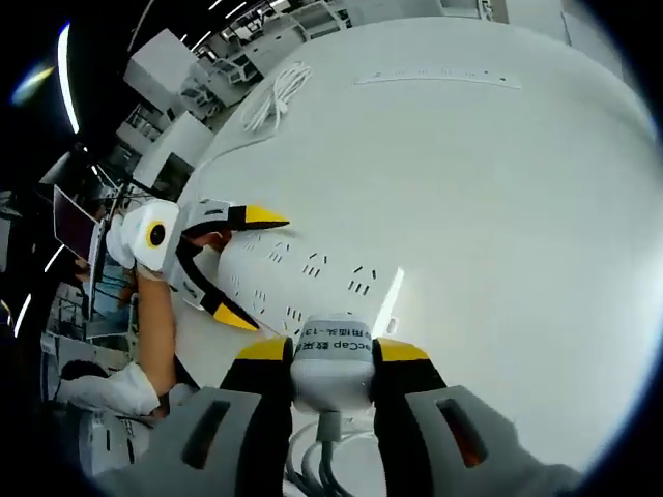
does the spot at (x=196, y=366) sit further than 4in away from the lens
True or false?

True.

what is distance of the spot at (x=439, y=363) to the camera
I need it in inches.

About 5.5in.

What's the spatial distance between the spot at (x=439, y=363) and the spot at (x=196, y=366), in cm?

About 32.2cm.

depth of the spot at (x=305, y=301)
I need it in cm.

About 17.6cm.

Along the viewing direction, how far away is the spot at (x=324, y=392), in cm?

About 7.7cm.

